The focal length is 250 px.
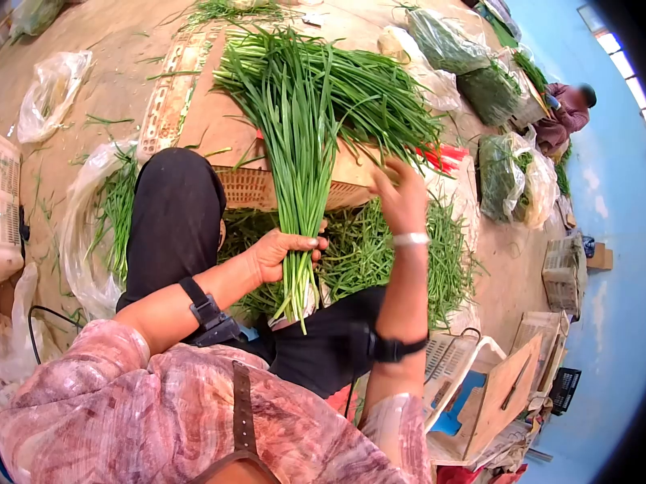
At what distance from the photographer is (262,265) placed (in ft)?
1.142

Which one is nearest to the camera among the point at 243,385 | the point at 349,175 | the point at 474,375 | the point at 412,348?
the point at 243,385

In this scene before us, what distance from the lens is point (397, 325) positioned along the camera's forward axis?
30.4cm

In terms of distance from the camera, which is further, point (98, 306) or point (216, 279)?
point (98, 306)

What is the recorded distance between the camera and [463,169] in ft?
3.629

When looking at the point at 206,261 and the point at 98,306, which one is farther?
the point at 98,306

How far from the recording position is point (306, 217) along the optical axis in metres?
0.383

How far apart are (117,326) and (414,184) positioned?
15.82 inches

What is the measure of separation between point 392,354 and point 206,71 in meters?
0.608

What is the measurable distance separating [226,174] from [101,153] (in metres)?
0.431

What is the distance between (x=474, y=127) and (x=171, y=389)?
1747mm

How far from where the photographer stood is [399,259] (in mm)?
318

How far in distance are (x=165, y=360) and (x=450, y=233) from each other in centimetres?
110.8

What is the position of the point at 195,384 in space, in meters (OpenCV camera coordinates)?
(-0.110, 0.129, 0.172)

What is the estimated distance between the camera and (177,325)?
274 mm

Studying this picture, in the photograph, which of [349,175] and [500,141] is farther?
[500,141]

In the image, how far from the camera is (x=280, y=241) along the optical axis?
34.6 cm

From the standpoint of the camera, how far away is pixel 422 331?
30.4 centimetres

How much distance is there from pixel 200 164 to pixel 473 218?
124.1 cm

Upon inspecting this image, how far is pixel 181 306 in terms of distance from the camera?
0.277m

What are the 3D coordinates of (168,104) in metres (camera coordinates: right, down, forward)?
(-0.301, -0.282, 0.369)

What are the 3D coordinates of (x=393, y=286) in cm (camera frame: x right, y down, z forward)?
(9.7, 6.0, 32.5)

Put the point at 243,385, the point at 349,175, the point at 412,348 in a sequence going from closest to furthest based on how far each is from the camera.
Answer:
the point at 243,385 < the point at 412,348 < the point at 349,175
